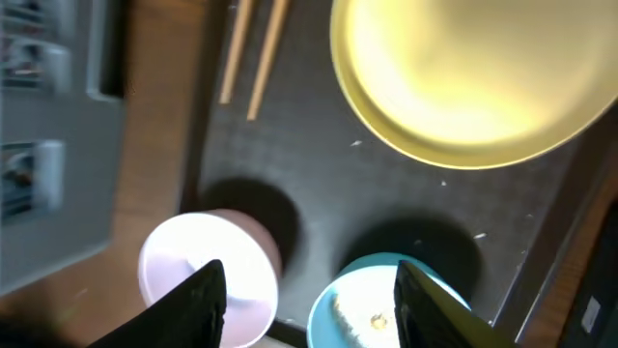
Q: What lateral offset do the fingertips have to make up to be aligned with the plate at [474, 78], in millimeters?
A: 116 mm to the right
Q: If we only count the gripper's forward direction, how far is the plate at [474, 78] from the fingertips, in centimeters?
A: 15.3 cm
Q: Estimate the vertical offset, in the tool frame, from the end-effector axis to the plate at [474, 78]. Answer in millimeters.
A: 40 mm up
